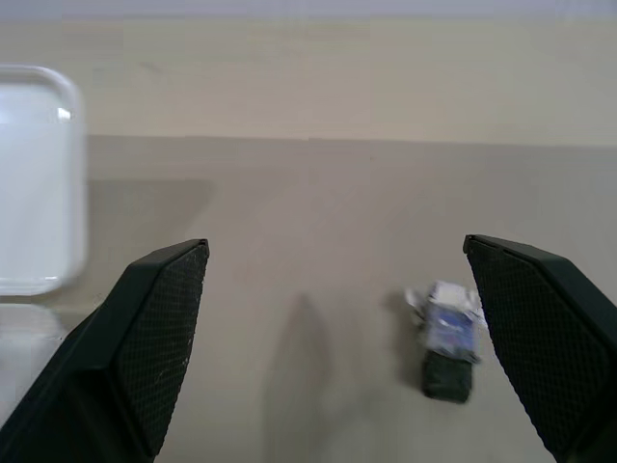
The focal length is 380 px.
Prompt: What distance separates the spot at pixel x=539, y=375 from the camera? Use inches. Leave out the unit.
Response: 2.8

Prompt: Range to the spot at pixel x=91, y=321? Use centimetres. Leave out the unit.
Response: 6.2

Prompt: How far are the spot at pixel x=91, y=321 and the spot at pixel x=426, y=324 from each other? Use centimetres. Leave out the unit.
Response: 13.0

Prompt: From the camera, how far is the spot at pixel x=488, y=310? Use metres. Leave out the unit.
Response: 0.090

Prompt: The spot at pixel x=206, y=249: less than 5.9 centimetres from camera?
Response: no

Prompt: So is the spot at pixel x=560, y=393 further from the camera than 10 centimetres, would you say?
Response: no

